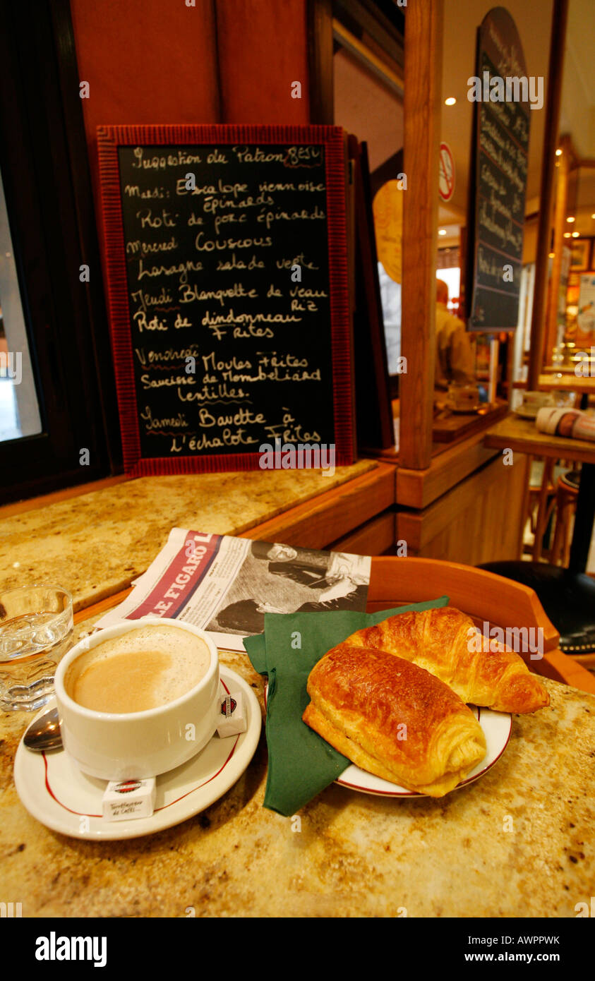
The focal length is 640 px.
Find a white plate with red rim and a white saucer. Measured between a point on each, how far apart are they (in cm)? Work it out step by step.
White plate with red rim: at (386, 787), depth ≈ 39.4 cm
White saucer: at (173, 787), depth ≈ 39.8 cm
Offset in the image plane ≈ 13.2 cm
Depth offset = 39.8 − 39.4 = 0.4 cm
Total distance = √(offset in the image plane² + depth offset²) = √(13.2² + 0.4²) = 13.2 cm
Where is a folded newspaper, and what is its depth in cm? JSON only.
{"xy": [241, 585], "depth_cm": 66.2}
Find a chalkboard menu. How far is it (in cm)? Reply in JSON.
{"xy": [228, 293], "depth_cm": 103.7}
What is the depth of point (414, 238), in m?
0.97
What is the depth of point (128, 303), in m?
1.00
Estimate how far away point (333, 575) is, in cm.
67.1
